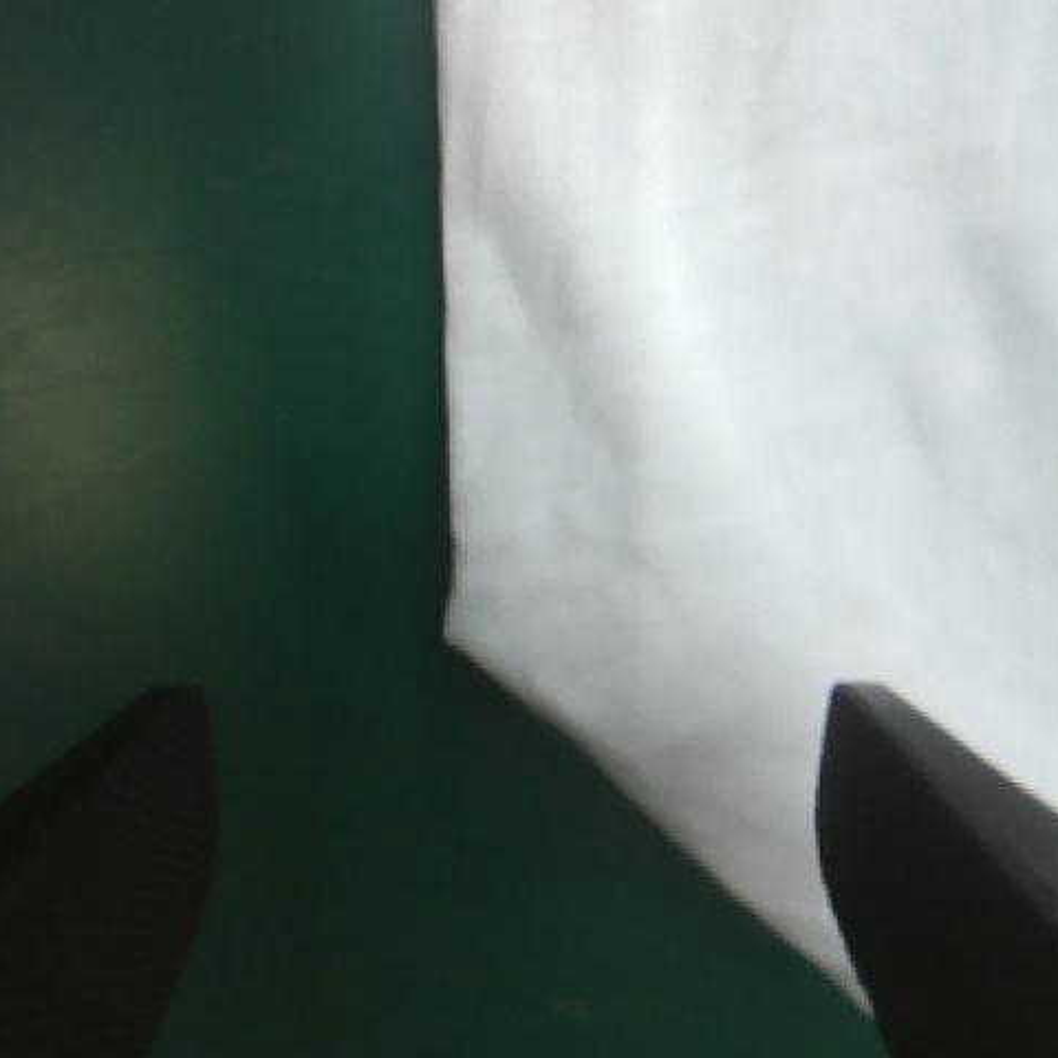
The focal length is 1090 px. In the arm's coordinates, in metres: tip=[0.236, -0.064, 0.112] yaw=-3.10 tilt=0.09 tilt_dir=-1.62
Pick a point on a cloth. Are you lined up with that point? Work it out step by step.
Cloth: at (838, 296)
Spot straight below the gripper: (521, 637)
Gap right in the picture ≈ 0.041 m
Gap up in the picture ≈ 0.045 m
Picture right, in the arm's axes = (cos(yaw), sin(yaw)) = (cos(-3.10), sin(-3.10)) = (-0.999, -0.042)
Picture up, in the arm's axes = (-sin(yaw), cos(yaw)) = (0.042, -0.999)
Move = gap right · picture right + gap up · picture up = 0.041 · (-0.999, -0.042) + 0.045 · (0.042, -0.999) = (-0.039, -0.047) m
New position = tip + move = (0.236, -0.064) + (-0.039, -0.047) = (0.197, -0.111) m
Distance to move = √((-0.039)² + (-0.047)²) = 0.061 m
Lined up (within 0.02 m)? 0.061 ≥ 0.02, so no
